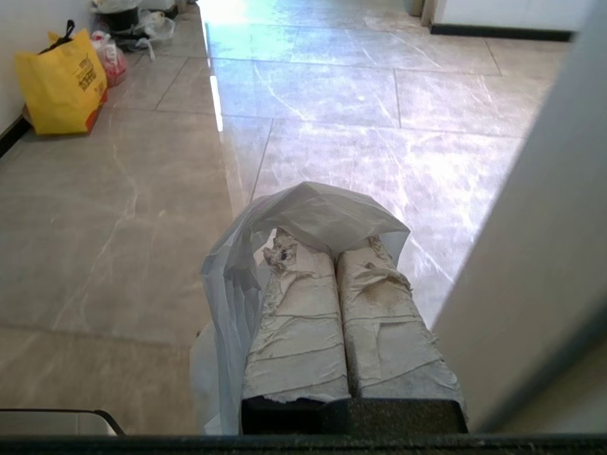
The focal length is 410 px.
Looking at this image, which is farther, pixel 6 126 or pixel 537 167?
pixel 6 126

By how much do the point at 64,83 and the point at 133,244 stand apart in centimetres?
57.1

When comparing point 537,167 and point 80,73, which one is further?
point 80,73

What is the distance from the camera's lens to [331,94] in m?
1.475

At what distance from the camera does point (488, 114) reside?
1412 millimetres

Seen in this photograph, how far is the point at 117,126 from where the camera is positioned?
51.44 inches

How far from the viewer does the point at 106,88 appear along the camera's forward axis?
4.462ft

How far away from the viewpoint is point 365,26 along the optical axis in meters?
1.909

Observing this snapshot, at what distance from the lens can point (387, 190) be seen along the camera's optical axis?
1131 millimetres

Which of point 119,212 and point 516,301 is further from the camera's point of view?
point 119,212

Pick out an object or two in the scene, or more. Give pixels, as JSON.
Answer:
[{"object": "trash bag", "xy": [322, 212]}]

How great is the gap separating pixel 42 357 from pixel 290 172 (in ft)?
2.429

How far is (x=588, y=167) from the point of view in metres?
0.291

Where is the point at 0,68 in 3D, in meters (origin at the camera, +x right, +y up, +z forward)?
(-0.896, 0.469, 1.168)

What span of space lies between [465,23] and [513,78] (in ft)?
1.356

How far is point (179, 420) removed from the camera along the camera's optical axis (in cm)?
70.2

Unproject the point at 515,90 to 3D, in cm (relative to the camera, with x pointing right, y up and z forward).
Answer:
(78.0, 50.6, 152.5)

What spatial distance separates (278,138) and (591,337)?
1.099 m
